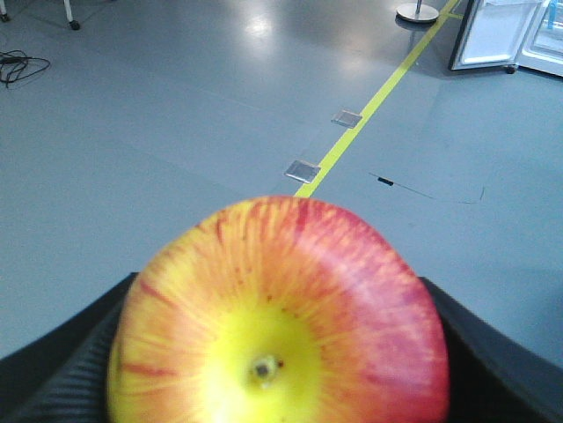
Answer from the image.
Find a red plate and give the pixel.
not in the image
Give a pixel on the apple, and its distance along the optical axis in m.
(282, 318), 0.09 meters
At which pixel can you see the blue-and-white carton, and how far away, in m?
no blue-and-white carton in view
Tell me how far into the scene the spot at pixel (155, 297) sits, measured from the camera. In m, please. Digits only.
0.09
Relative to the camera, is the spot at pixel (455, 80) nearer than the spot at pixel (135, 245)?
no
